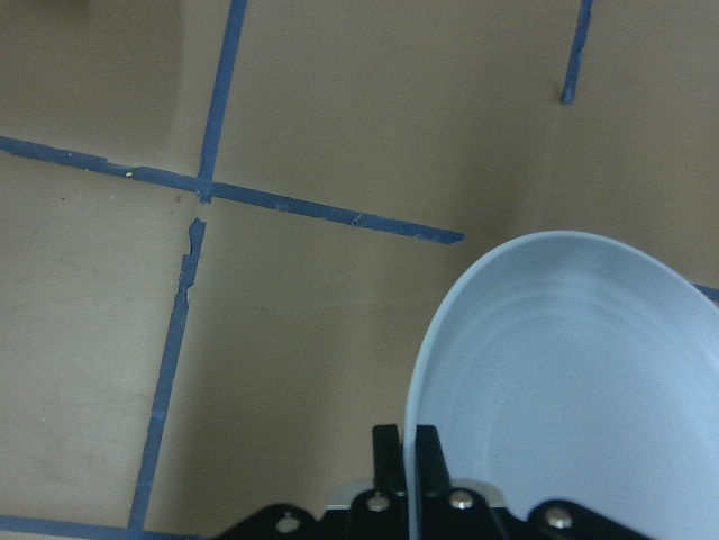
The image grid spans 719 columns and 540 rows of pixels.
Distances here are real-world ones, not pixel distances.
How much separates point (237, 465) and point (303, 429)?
51mm

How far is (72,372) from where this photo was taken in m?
0.340

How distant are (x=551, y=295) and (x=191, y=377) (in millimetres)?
248

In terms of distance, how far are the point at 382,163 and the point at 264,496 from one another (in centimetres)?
24.7

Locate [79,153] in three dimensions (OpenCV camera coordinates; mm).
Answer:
(-182, -76, 335)

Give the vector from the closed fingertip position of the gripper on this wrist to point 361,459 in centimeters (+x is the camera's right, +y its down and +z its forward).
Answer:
(-1.3, 7.7, 21.3)

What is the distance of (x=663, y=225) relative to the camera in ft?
1.336

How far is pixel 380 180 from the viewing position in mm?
368

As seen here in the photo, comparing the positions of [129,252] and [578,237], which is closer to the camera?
[578,237]

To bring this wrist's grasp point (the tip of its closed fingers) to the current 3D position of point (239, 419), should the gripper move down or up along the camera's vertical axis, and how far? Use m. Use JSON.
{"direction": "down", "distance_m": 0.044}

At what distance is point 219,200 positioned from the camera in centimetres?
35.1

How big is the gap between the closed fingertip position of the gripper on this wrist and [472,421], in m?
0.038

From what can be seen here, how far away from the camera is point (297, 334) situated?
363 millimetres

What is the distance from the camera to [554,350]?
19.9cm

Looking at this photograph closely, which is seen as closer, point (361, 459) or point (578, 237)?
point (578, 237)

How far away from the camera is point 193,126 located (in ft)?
1.134

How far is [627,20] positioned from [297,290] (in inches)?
12.64

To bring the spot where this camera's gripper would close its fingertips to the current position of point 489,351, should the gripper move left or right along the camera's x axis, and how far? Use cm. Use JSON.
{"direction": "right", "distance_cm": 3.5}

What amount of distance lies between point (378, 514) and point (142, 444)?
0.291 meters

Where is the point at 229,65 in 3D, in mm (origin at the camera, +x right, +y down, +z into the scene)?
(-89, -138, 348)

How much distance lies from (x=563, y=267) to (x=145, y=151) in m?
0.271

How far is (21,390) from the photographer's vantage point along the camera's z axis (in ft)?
1.100

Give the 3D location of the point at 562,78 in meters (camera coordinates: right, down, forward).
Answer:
(0.149, -0.144, 0.387)

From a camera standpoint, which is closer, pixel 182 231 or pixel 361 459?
pixel 182 231

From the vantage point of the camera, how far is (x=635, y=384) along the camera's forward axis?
199mm
